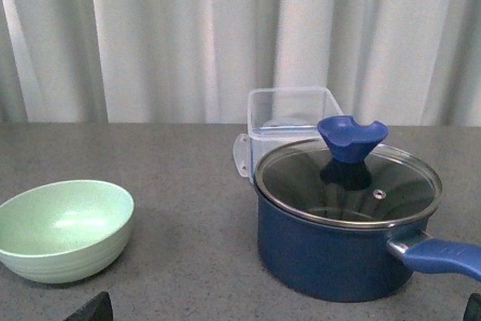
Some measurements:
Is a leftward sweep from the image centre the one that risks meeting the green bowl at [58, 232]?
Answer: Yes
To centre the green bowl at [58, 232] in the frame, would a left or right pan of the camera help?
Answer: Left
